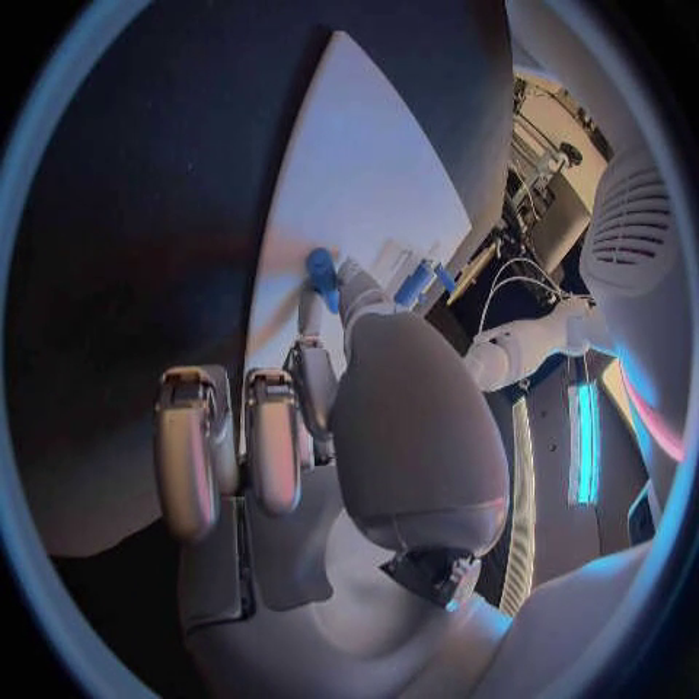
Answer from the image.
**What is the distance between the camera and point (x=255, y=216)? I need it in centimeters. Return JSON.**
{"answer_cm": 7.3}

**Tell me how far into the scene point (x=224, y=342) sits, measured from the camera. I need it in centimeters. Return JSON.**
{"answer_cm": 10.9}

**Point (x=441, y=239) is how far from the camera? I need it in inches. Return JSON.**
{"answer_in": 9.5}

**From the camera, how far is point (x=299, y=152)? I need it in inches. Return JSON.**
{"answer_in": 2.5}

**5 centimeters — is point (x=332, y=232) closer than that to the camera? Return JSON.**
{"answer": false}

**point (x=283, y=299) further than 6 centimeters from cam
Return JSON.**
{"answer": true}

